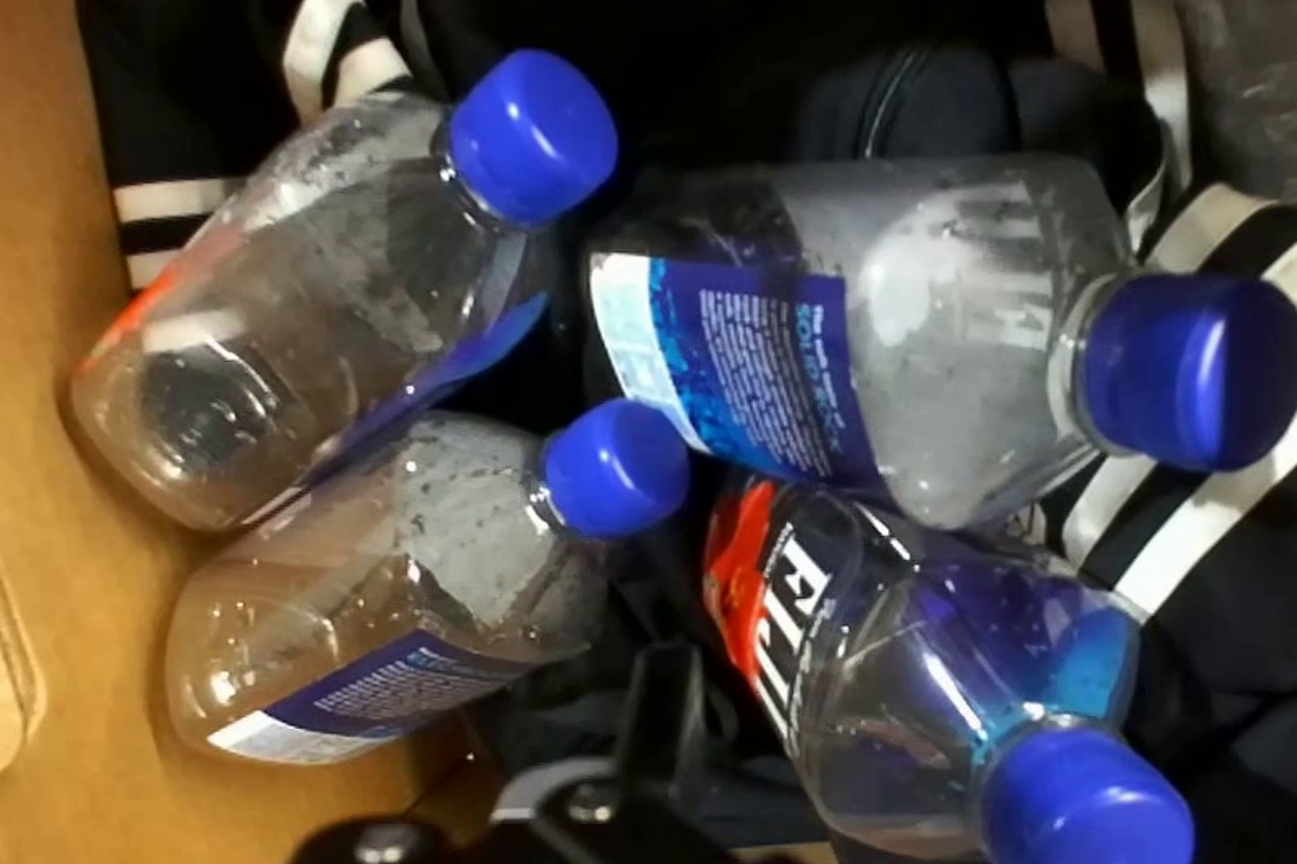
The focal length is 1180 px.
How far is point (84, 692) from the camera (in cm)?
34.0
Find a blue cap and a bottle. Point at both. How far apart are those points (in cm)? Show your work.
Blue cap: pixel (531, 123), depth ≈ 24.3 cm
Bottle: pixel (353, 287), depth ≈ 26.4 cm
Gap across the image ≈ 5.3 cm
Depth gap = 26.4 − 24.3 = 2.1 cm
Total distance = √(gap across the image² + depth gap²) = √(5.3² + 2.1²) = 5.7 cm
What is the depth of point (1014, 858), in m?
0.196
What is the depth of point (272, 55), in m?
0.311
